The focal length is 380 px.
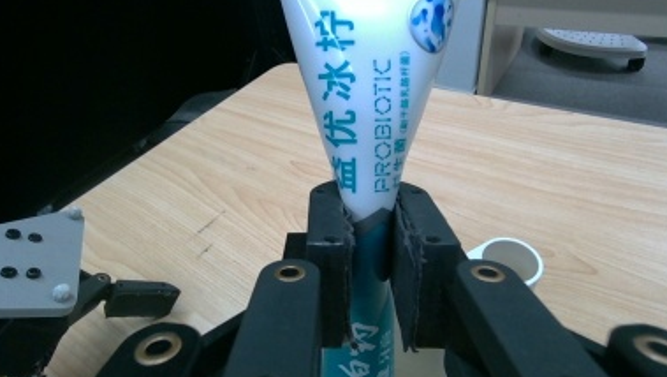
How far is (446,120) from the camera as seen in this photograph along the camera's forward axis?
1.260 feet

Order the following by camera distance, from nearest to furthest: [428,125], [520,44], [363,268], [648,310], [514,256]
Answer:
[363,268]
[514,256]
[648,310]
[428,125]
[520,44]

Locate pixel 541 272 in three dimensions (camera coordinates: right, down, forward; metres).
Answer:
(0.073, 0.029, 0.134)

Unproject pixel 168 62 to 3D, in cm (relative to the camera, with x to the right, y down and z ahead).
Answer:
(-61.7, -47.0, 141.6)

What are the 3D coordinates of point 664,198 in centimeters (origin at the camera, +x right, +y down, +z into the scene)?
(24.1, 0.7, 27.7)

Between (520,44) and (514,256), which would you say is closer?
(514,256)

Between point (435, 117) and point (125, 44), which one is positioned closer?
point (435, 117)

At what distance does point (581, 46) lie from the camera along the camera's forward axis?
151.6cm

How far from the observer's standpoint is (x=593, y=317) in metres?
0.219

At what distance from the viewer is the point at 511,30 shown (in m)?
1.493

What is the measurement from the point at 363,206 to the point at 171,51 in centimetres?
153.9

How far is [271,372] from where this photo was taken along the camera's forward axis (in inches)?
1.95

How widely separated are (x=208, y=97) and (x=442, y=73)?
37.96 inches

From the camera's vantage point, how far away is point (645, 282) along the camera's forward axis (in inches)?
9.09

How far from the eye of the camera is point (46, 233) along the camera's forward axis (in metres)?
0.153

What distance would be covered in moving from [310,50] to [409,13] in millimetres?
20

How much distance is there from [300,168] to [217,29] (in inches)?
55.49

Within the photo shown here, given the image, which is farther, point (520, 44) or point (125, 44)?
point (520, 44)

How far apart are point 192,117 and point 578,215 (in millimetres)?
1542

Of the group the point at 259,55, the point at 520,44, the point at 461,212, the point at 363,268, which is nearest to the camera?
the point at 363,268

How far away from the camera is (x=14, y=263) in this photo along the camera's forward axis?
0.135 m

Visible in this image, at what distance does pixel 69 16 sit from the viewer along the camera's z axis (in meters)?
1.096

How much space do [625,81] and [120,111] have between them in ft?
6.140
